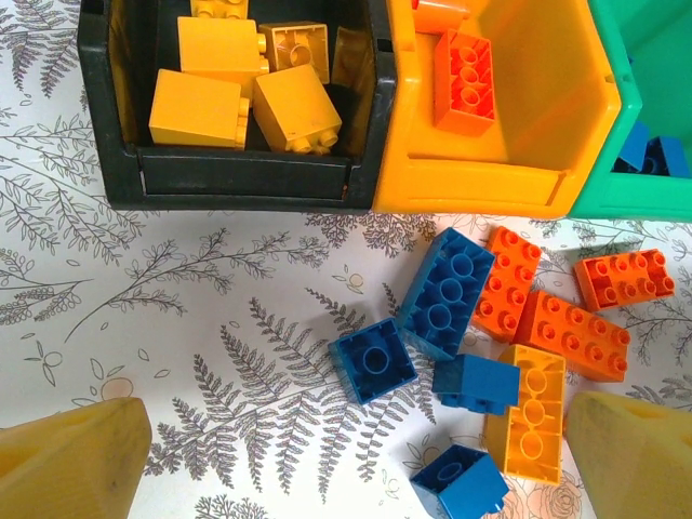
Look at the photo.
Which way along the image's horizontal axis does the yellow-orange bin at <422, 164> need to go to meet the red-orange lego at <556, 327>? Reply with left or right.
right
Does the small blue brick at <462, 486> fall outside a 0.2 m radius around the gripper's fingertips? (Y/N)
N
Using the small blue brick at <462, 486> as the anchor, which vertical direction in the image is the blue lego at <443, 294>? Answer up or down.
up
If the blue lego at <443, 294> moves to the left, does it get farther from the gripper? (Y/N)
N
In the photo, compared with the yellow-orange bin at <422, 164>, is the red-orange lego at <556, 327> down or up?
down
